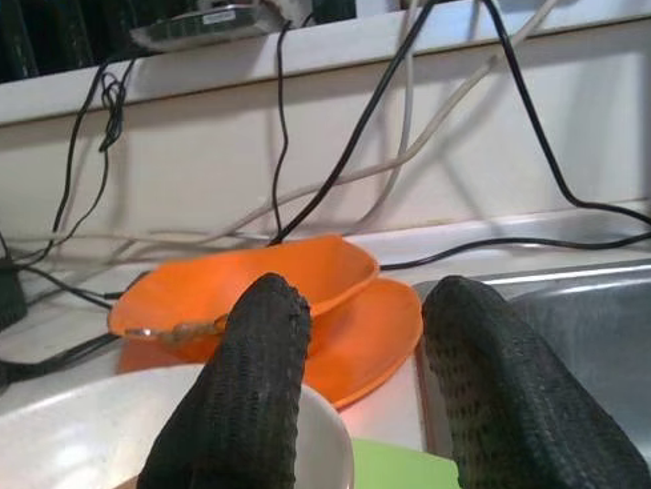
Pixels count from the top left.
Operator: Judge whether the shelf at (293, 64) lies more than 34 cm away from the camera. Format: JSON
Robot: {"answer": true}
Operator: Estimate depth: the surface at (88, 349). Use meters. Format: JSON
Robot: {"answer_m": 0.444}
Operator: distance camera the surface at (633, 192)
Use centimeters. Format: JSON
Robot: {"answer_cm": 52.9}
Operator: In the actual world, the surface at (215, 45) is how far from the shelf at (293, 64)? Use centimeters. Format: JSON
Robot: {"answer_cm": 7.7}
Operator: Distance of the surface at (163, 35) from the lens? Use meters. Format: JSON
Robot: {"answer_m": 0.478}
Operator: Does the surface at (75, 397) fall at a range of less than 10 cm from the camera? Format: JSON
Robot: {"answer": false}
